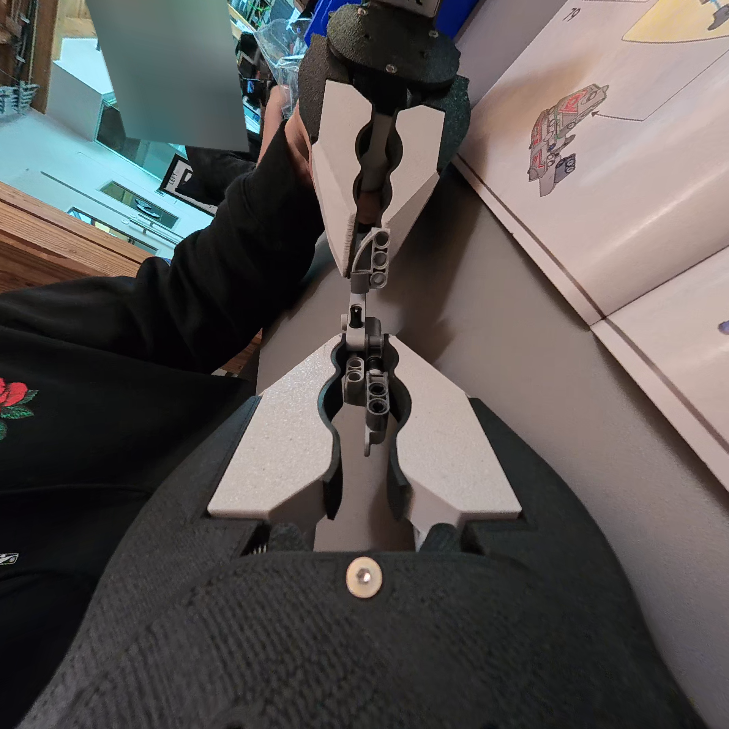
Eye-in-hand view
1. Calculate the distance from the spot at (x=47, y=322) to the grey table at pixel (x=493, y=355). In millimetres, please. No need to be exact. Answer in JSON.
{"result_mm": 411}
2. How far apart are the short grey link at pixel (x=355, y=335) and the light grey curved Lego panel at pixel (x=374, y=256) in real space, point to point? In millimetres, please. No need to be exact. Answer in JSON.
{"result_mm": 35}
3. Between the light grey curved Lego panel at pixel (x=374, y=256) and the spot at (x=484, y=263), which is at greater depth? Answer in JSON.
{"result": "spot at (x=484, y=263)"}
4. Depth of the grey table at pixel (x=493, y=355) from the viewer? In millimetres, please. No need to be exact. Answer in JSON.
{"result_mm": 133}
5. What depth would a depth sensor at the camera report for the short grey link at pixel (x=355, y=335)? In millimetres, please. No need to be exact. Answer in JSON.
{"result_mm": 128}
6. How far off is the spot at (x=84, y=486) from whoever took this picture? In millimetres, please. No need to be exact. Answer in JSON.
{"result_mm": 246}
